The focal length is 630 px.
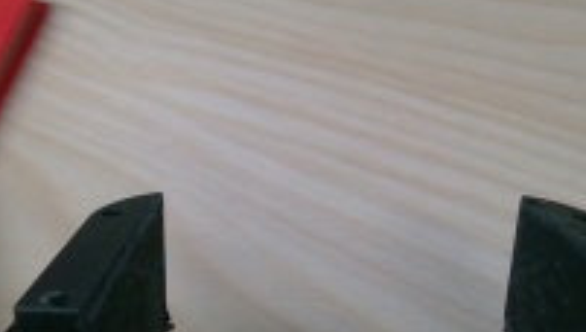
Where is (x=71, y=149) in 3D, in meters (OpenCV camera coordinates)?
(-0.055, -0.004, 0.155)

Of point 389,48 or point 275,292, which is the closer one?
point 275,292

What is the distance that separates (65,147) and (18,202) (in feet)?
0.059

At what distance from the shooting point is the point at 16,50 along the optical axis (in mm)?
174

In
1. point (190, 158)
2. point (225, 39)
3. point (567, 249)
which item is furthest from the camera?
point (225, 39)

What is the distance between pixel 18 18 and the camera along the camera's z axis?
16.7 cm

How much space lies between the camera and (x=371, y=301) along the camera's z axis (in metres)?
0.132

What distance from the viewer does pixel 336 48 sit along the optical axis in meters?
0.171

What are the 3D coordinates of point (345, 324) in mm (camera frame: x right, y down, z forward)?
(11, 33, 130)

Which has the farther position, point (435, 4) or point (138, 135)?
point (435, 4)

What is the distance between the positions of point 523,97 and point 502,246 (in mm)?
43

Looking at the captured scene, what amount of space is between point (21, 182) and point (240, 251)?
0.057m

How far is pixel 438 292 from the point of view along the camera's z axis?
133mm

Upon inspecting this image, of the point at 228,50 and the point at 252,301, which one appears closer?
the point at 252,301

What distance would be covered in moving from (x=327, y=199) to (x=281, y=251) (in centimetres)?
1.7

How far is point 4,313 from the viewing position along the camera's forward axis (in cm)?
13.3

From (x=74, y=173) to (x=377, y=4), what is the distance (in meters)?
0.094

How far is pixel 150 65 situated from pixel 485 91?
0.088 meters

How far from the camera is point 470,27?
0.174m

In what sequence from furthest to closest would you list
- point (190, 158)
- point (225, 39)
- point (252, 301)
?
1. point (225, 39)
2. point (190, 158)
3. point (252, 301)

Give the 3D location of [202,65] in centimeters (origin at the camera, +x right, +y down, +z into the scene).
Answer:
(-2.4, -2.7, 16.9)

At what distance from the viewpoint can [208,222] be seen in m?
0.144

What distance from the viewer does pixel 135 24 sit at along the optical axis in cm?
17.8
